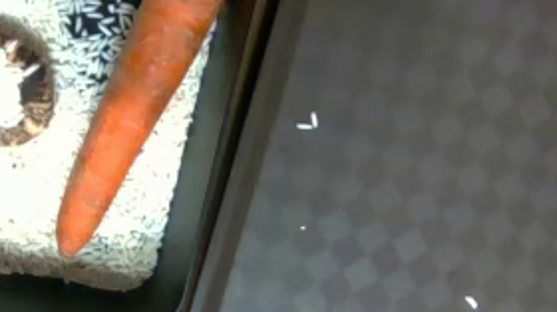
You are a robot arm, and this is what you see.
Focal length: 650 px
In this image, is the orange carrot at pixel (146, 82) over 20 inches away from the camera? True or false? false
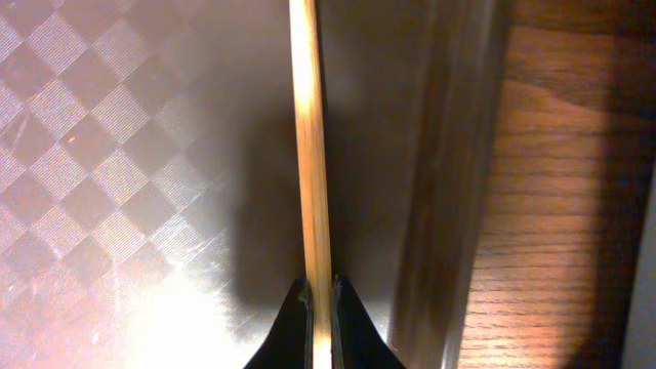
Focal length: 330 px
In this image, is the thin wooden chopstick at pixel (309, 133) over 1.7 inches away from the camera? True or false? true
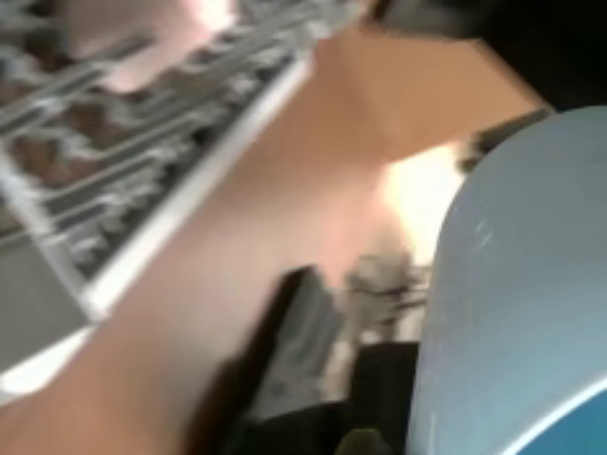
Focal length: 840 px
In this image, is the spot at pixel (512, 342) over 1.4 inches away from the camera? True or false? true
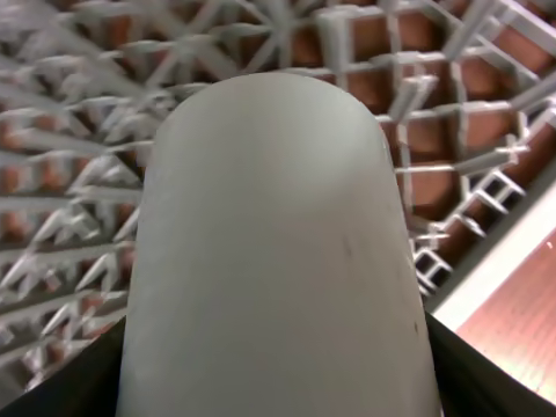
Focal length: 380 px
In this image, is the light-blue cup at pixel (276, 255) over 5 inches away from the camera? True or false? false
